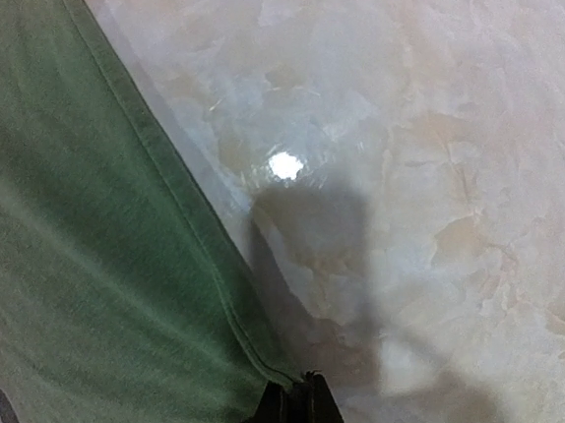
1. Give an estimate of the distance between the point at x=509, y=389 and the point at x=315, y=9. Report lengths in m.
0.161 metres
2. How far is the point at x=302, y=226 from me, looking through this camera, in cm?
10.2 centimetres
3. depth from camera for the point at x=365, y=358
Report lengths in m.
0.102 metres
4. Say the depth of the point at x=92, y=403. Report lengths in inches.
4.2 inches
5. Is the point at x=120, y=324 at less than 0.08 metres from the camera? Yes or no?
no
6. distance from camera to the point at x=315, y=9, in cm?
10.1 centimetres
